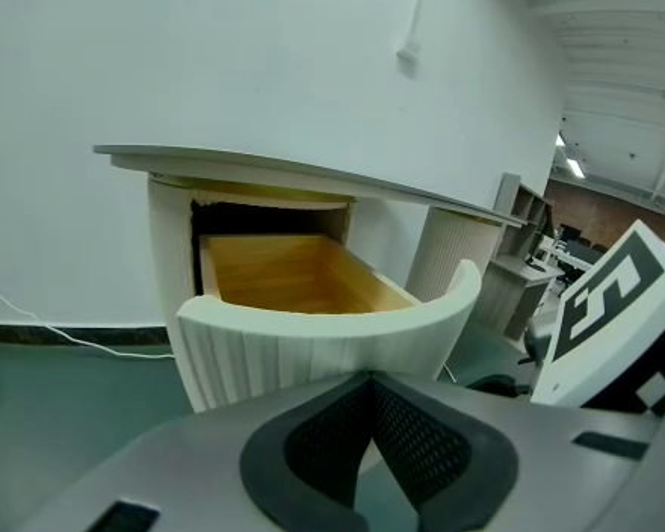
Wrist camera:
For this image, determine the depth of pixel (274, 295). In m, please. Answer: That's 0.394 m.
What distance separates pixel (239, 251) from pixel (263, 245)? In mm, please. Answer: About 40 mm.
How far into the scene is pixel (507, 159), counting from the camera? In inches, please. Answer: Close to 45.0 in.
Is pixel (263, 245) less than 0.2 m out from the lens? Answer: no
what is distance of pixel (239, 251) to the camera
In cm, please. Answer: Pixel (239, 251) sits about 35.6 cm away.
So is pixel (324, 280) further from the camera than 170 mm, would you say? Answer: yes
